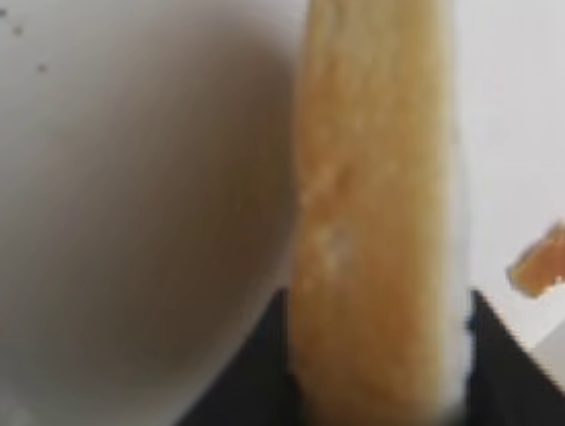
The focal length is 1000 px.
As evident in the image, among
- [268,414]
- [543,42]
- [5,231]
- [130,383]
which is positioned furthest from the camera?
[543,42]

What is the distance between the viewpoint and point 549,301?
24.8cm

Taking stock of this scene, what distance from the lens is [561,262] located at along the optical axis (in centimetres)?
24.2

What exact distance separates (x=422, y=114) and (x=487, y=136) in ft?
0.429

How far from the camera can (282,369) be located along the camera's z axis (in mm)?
97

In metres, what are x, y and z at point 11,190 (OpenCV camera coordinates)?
(-0.040, -0.004, 0.155)

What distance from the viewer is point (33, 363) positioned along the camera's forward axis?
16.5 centimetres

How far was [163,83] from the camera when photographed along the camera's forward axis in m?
0.166

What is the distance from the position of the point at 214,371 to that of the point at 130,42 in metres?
0.063

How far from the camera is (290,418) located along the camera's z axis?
9.0 cm

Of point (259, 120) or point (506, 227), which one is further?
point (506, 227)

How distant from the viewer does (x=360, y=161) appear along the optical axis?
0.091 m

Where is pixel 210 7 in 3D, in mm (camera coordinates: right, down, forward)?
(-12, -34, 167)

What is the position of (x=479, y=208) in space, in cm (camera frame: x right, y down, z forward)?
(4.4, -0.1, 22.2)

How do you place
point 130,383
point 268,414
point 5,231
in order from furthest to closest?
point 130,383
point 5,231
point 268,414

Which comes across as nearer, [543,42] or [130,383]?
[130,383]

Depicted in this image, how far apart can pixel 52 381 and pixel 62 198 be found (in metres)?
0.030

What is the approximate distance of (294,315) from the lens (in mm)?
97

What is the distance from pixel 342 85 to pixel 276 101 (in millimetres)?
88

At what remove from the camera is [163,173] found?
0.558ft

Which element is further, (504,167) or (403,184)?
(504,167)

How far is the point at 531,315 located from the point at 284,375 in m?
0.161

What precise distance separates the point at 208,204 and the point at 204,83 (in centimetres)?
2.1
